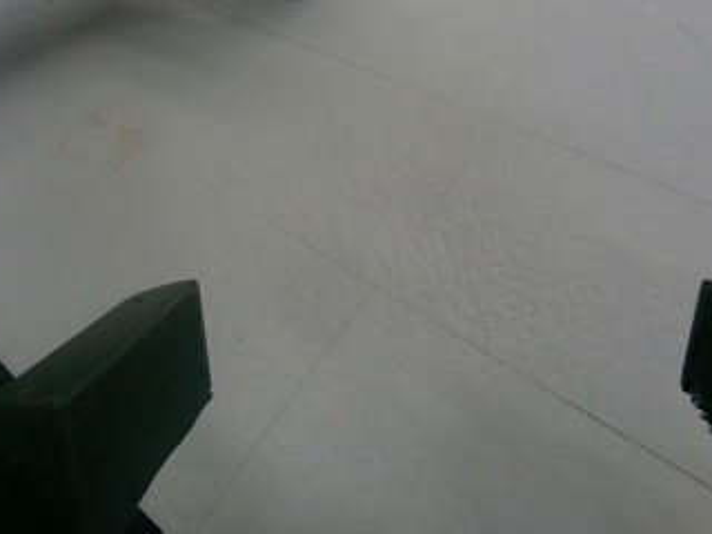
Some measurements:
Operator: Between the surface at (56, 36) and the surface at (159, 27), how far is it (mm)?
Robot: About 69 mm, straight-line.
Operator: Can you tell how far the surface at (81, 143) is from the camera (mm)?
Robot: The depth is 263 mm.
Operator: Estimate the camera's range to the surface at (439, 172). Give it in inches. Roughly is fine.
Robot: It's about 8 in away.
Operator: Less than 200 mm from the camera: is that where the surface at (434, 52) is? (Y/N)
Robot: N.
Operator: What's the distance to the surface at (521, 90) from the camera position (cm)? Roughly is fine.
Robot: I'd estimate 21 cm.
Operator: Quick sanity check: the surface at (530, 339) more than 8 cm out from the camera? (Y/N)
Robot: Y.
